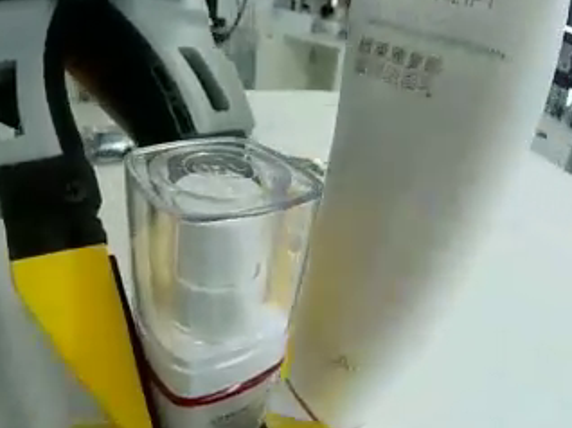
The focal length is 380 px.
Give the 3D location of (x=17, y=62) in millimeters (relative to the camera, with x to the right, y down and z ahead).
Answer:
(-65, -41, 74)

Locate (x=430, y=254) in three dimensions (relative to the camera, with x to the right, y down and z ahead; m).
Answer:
(0.033, 0.008, 0.081)

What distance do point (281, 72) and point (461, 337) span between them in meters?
3.581

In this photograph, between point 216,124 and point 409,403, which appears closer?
point 216,124

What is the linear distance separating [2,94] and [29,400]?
131 millimetres

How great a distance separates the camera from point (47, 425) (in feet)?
0.385

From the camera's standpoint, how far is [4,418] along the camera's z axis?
4.40 inches

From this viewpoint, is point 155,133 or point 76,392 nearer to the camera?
point 155,133

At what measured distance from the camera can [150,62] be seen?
10.2 cm

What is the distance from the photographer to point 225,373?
0.224ft

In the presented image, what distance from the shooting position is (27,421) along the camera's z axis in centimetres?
11.5

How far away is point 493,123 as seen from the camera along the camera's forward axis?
0.216 feet

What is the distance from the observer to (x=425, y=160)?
77 millimetres

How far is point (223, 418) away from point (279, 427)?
28mm

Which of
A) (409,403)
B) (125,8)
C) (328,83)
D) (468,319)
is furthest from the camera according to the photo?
(328,83)

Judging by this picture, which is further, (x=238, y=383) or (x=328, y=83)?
(x=328, y=83)

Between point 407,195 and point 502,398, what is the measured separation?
174 mm

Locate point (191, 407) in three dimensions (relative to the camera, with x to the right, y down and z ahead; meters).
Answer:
(-0.018, 0.039, 0.069)

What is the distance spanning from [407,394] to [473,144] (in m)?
0.147

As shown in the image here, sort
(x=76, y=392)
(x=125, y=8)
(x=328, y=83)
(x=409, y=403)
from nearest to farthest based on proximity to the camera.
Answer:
(x=125, y=8)
(x=76, y=392)
(x=409, y=403)
(x=328, y=83)

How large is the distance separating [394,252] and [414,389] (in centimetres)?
12.7

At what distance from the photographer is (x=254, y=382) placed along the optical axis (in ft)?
0.244

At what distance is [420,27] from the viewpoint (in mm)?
73
